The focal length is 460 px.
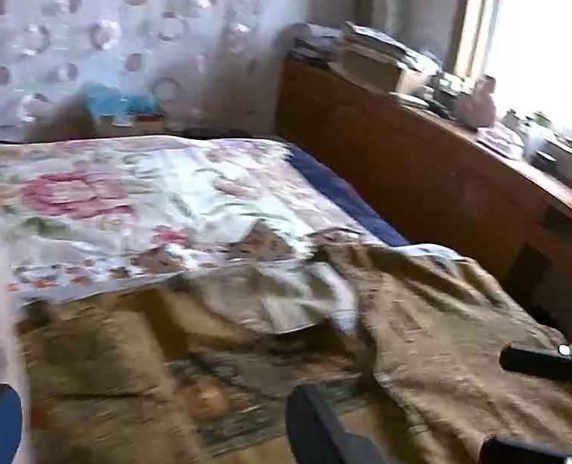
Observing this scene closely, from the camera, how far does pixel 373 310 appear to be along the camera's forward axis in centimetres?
44.1

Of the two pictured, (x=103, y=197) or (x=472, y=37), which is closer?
(x=103, y=197)

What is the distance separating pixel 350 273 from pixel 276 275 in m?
0.10

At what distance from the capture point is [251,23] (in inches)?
81.06

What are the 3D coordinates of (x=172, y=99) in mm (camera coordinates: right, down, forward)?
(-492, -617, 2032)

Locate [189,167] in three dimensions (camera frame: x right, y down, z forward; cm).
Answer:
(-26.8, -18.5, 129.0)

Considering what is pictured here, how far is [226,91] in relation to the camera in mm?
2166

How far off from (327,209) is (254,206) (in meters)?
0.22

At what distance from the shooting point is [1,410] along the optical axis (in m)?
0.09

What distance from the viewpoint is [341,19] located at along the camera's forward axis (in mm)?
2335

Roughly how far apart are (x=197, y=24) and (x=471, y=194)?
52.70 inches

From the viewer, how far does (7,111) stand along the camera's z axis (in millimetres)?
1625

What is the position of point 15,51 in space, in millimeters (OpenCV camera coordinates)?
(-1022, -766, 1533)

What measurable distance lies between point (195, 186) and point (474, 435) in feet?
3.26

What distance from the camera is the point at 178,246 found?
909 millimetres

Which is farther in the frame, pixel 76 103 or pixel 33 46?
pixel 76 103

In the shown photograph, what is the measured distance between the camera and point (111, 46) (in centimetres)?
177.0

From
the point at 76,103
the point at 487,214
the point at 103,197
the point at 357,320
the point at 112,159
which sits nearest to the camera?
the point at 357,320

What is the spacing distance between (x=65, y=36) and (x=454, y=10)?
5.551 ft

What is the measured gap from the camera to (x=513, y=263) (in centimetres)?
144.4

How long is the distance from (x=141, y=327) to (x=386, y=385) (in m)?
0.20

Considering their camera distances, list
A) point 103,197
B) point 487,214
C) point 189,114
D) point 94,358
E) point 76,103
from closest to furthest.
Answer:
point 94,358
point 103,197
point 487,214
point 76,103
point 189,114

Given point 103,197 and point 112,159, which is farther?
point 112,159
